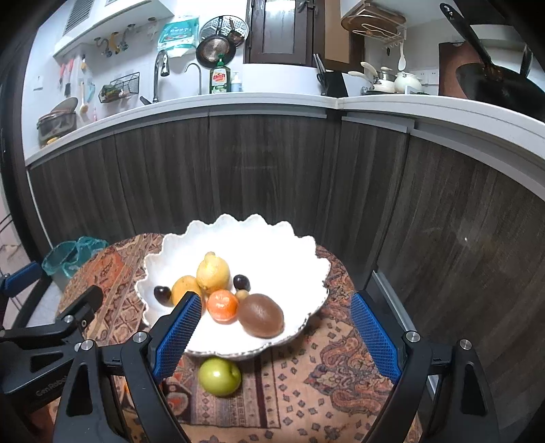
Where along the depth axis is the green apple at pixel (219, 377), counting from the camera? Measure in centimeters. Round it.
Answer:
Roughly 18 cm.
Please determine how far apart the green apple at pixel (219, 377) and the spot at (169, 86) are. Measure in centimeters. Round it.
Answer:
Roughly 136 cm.
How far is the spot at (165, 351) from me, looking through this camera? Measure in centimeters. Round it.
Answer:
Roughly 7 cm.
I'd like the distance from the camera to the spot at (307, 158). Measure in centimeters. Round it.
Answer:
Roughly 70 cm.
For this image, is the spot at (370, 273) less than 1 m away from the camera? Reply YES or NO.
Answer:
YES.
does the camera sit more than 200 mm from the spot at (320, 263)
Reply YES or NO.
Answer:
YES.
